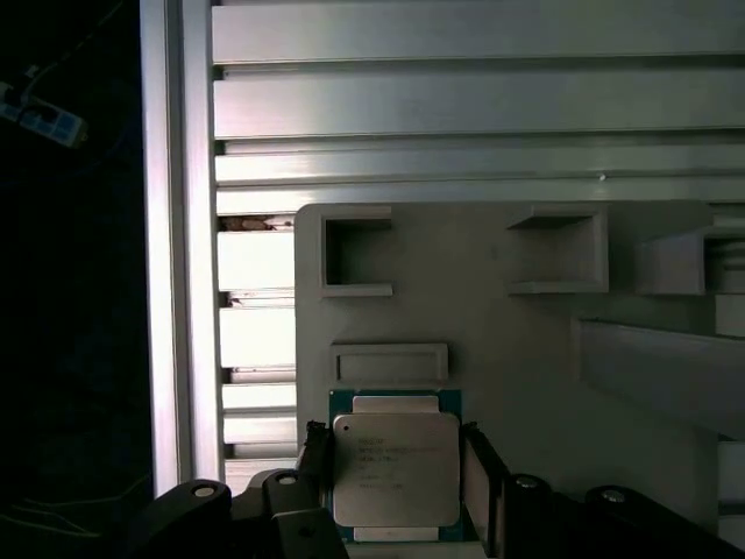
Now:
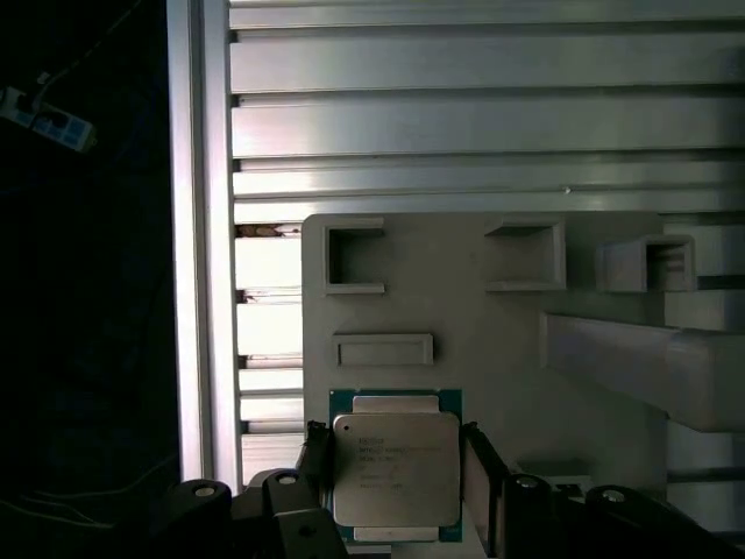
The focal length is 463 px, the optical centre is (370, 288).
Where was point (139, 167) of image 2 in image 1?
[131, 163]
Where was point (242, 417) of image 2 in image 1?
[226, 439]
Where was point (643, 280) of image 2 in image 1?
[700, 279]
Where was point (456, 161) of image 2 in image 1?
[474, 143]
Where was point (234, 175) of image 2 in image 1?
[217, 158]
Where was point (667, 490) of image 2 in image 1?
[719, 524]
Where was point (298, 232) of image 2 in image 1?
[291, 225]
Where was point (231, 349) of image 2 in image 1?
[213, 360]
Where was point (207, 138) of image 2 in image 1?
[186, 116]
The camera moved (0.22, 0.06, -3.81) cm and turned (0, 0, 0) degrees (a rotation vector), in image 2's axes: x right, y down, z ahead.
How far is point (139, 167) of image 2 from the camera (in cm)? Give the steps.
In image 1: (131, 163)
Lens distortion: small
Corrected for the turn = (131, 163) rotated by (0, 0, 0) degrees = (131, 163)
Shift in x = 131 − 139 = -8 px, too small to triangulate
Estimated depth ≈ 111.2 cm
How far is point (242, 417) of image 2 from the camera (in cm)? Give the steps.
In image 1: (226, 439)
Lens distortion: small
Corrected for the turn = (226, 439) rotated by (0, 0, 0) degrees = (226, 439)
Shift in y = 439 − 417 = 22 px
Pixels from centre = 439 − 288 = 151 px
Depth = (focal length × move down − pixels from centre × move ahead) ÷ shift = (463 × 0.06 − 151 × (-3.81)) ÷ 22 = (27.78 − (-575.31)) ÷ 22 = 603.09 ÷ 22 = 27.4 cm
